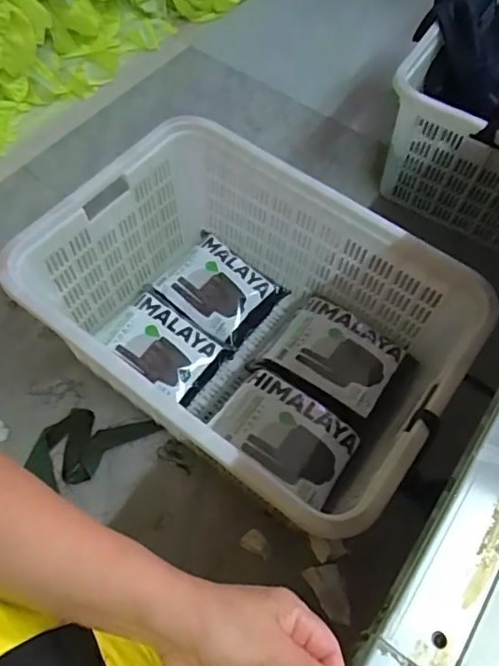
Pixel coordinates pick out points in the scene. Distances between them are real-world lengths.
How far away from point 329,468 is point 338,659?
835 mm

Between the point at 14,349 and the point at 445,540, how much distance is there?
4.128ft

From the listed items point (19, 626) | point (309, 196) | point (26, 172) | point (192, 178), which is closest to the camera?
point (19, 626)

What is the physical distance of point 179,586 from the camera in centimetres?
31.2

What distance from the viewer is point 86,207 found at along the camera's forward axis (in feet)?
3.805

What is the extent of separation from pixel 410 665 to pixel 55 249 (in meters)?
0.960

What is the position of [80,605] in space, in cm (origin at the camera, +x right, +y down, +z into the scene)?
(-9.4, 15.2, 30.4)

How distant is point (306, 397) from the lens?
45.37 inches

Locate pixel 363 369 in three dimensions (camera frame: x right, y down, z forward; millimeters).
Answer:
(260, 84, 1239)

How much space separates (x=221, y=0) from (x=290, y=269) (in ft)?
4.533

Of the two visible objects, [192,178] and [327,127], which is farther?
[327,127]

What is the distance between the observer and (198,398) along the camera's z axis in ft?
4.230

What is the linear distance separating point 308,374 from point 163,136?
61.3 cm

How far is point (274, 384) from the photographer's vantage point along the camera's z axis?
1.162 meters

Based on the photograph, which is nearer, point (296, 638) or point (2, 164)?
point (296, 638)

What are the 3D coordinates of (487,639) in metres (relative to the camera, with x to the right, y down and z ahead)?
(0.159, 0.204, 0.364)

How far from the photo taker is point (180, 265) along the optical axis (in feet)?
4.544

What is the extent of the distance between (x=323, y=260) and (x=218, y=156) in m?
0.341

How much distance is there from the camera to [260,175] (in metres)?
1.204

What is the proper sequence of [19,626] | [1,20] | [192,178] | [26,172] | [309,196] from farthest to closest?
[26,172] → [1,20] → [192,178] → [309,196] → [19,626]

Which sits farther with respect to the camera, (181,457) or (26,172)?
(26,172)

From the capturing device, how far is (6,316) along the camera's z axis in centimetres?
135.9

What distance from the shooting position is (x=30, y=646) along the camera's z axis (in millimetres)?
297
